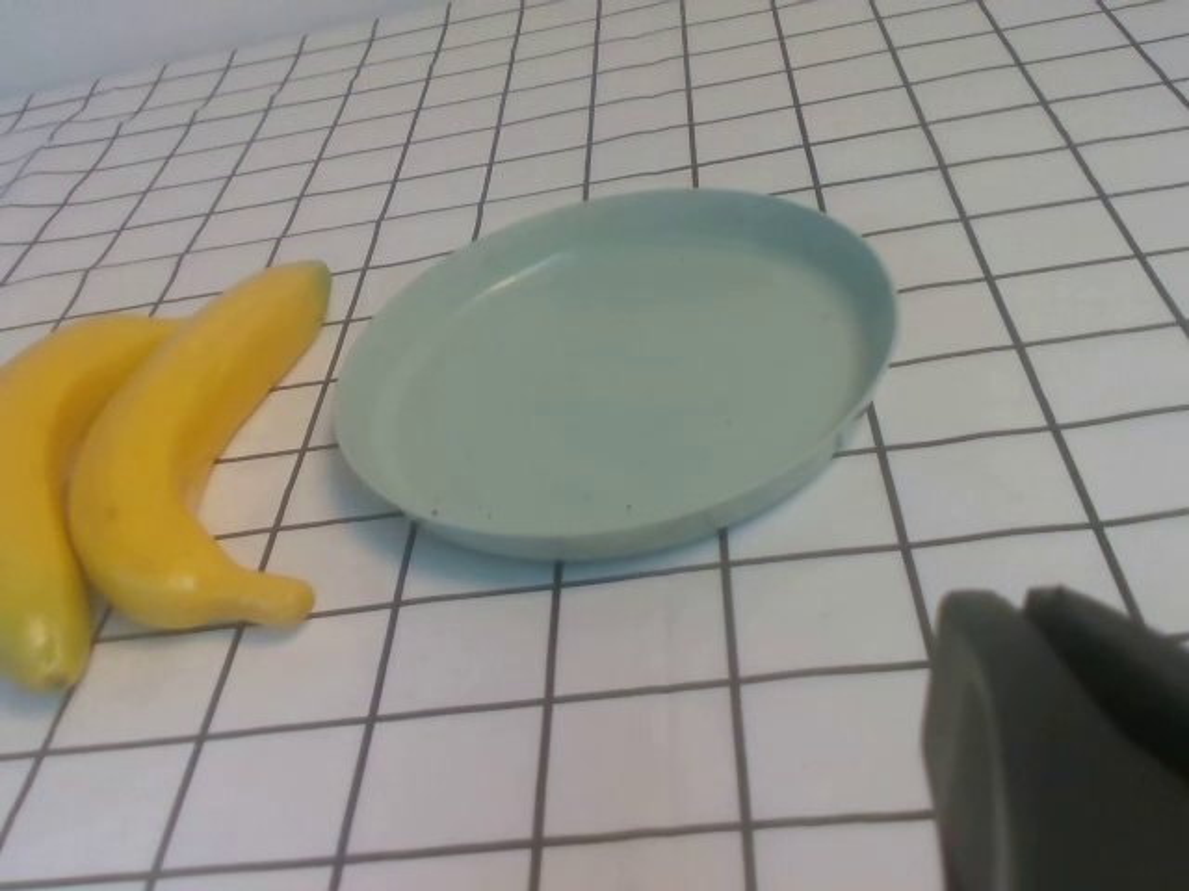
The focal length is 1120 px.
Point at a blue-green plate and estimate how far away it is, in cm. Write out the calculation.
Location: (621, 372)
Endpoints: (337, 432), (896, 320)
Size in pixels = √((896 − 337)² + (432 − 320)²) = 570 px
Actual size ≈ 19.4 cm
Distance from the camera = focal length × actual size / size in pixels = 1120 × 19.4 / 570 = 38.1 cm
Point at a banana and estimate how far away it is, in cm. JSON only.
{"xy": [155, 444], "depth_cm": 37.6}
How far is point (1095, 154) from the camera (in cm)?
45.6
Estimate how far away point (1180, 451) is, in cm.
32.6
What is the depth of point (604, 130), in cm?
57.3
